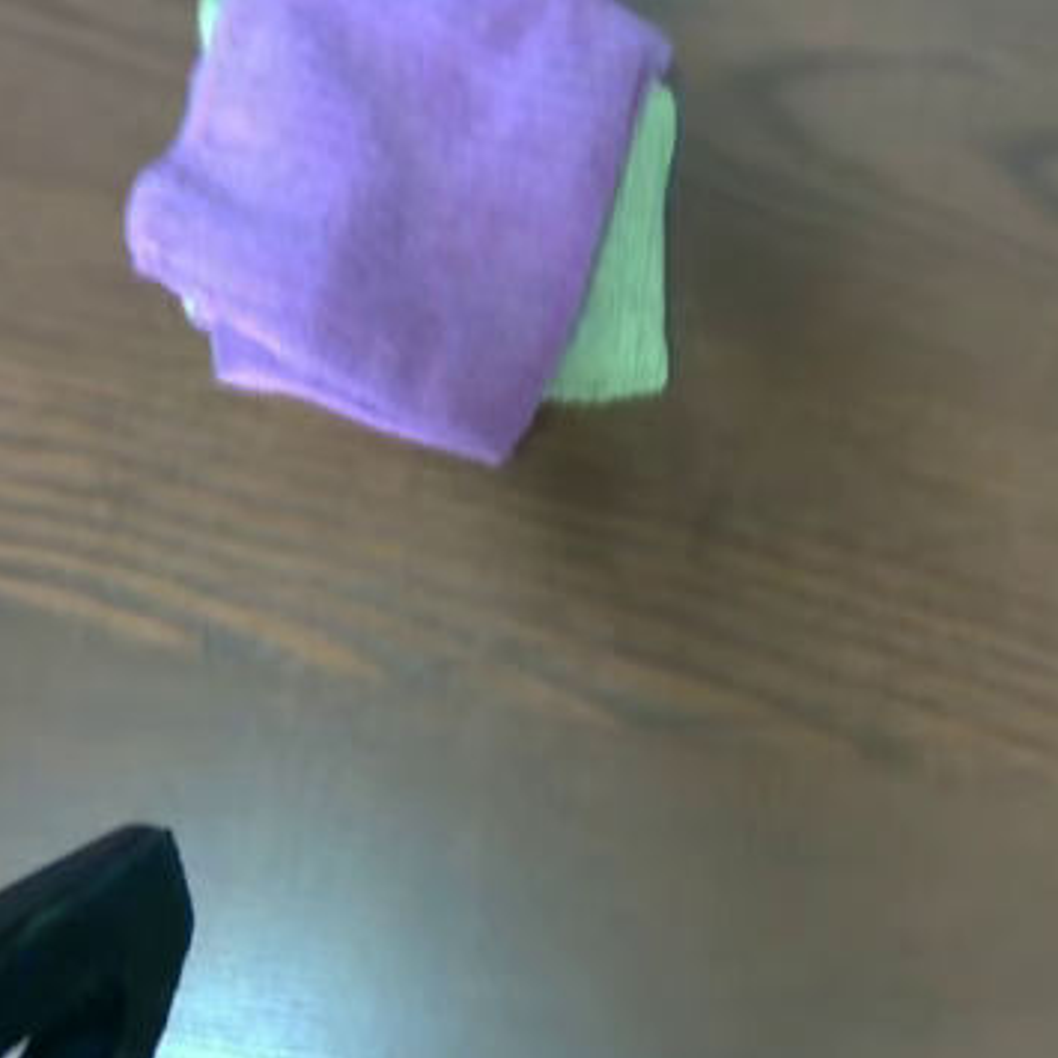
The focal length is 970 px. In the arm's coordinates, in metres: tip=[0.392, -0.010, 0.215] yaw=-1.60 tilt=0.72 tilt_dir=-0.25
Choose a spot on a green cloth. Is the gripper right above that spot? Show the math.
Green cloth: at (609, 371)
Where the gripper would land: (487, 804)
Gap right in the picture ≈ 0.034 m
Gap up in the picture ≈ 0.141 m
Picture right, in the arm's axes = (cos(yaw), sin(yaw)) = (cos(-1.60), sin(-1.60)) = (-0.029, -1.000)
Picture up, in the arm's axes = (-sin(yaw), cos(yaw)) = (1.000, -0.029)
Move = gap right × picture right + gap up × picture up = 0.034 × (-0.029, -1.000) + 0.141 × (1.000, -0.029) = (0.140, -0.038) m
Target = tip + move = (0.392, -0.010) + (0.140, -0.038) = (0.532, -0.048) m
Distance to move = √(0.140² + (-0.038)²) = 0.145 m
Lined up (within 0.02 m)? 0.145 ≥ 0.02, so no
